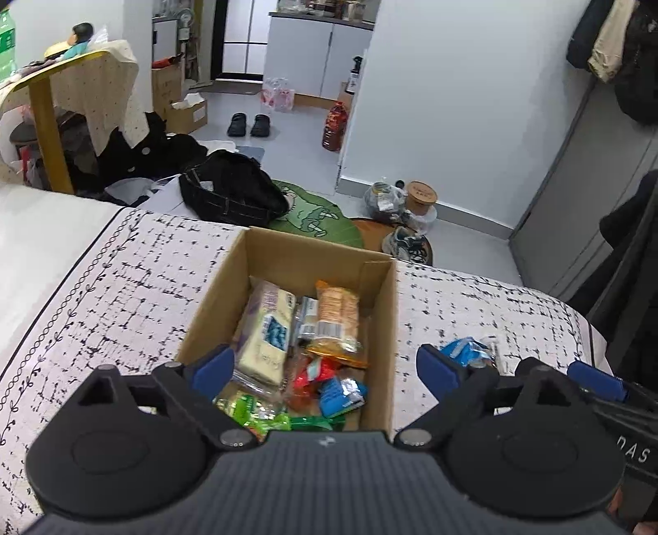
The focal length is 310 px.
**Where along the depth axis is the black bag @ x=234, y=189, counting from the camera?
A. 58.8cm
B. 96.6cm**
B. 96.6cm

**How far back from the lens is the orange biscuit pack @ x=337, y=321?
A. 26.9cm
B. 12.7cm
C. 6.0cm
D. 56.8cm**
A. 26.9cm

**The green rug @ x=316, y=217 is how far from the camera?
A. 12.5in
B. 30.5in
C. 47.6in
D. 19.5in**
C. 47.6in

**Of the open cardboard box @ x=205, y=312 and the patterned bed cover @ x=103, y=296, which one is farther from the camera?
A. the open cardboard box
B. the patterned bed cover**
B. the patterned bed cover

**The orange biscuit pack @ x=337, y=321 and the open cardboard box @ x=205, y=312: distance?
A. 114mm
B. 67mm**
A. 114mm

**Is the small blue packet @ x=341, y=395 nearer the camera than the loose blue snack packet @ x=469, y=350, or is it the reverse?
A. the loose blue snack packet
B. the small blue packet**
B. the small blue packet

